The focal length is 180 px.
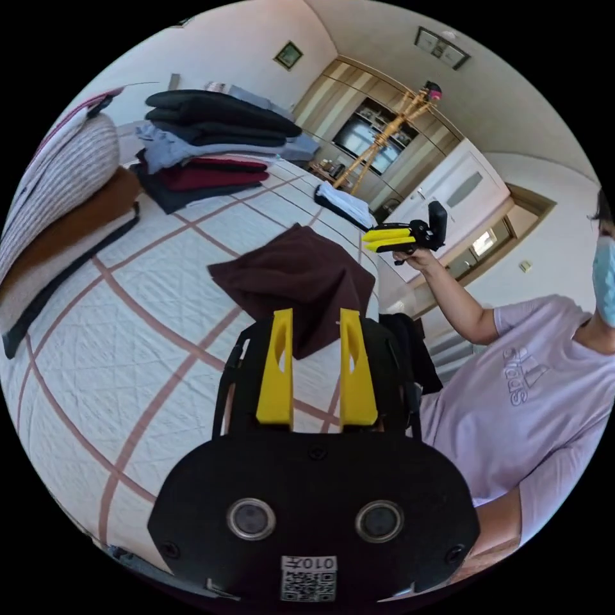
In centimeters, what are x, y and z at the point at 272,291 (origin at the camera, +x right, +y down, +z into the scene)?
(-5.9, -3.5, 27.7)

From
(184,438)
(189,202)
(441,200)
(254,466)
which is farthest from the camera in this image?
(441,200)

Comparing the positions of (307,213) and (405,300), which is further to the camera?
(405,300)

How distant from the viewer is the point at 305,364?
0.254m

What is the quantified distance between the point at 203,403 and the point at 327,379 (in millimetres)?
172

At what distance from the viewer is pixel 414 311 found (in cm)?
209.3

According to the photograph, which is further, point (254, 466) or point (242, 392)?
point (242, 392)

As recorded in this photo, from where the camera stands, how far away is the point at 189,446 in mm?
132

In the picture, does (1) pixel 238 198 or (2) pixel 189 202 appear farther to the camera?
(1) pixel 238 198

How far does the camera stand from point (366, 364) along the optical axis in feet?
0.266

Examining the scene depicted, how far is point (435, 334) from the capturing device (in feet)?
4.383

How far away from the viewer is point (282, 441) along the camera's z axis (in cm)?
4.9

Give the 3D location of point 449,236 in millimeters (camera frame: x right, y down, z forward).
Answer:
(1732, -961, 1699)

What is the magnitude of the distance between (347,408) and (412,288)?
2.880 m

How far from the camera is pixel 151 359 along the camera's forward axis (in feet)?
0.502

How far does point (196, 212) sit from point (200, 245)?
0.372 feet

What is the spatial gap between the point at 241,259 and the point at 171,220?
0.586ft

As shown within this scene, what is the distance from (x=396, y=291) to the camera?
2101 millimetres

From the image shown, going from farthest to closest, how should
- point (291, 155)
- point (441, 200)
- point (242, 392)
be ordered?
1. point (291, 155)
2. point (441, 200)
3. point (242, 392)

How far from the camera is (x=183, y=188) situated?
255 mm

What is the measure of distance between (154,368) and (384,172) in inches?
158.66

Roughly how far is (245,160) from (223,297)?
0.361 metres

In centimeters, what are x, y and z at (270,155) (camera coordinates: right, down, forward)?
(-10.5, -41.8, 35.4)
